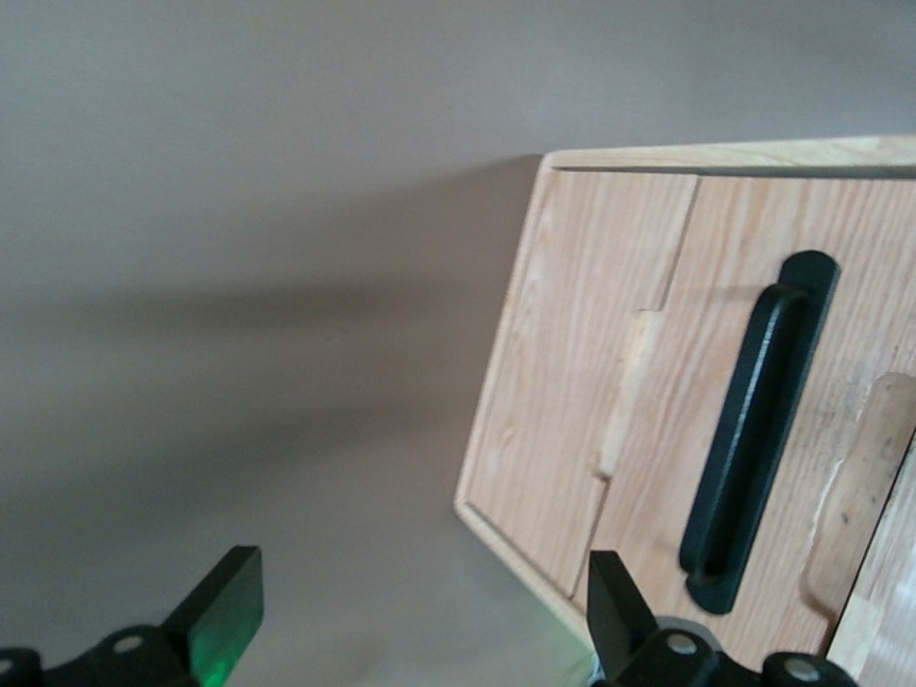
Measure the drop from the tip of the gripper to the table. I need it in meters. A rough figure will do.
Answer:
0.27 m.
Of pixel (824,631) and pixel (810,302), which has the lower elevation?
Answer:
Pixel (810,302).
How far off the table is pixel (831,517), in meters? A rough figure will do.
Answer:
0.29 m.
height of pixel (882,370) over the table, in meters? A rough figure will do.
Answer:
0.29 m.
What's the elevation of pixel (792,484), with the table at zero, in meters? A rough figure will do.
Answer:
0.27 m.
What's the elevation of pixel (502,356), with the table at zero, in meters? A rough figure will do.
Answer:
0.02 m.
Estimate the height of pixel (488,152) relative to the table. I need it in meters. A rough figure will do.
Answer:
0.00 m.
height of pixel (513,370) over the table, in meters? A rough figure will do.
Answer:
0.04 m.
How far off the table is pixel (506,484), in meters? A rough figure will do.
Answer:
0.07 m.
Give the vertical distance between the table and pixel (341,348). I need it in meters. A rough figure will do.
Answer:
0.00 m.
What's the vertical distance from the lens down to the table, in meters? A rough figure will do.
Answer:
0.39 m.
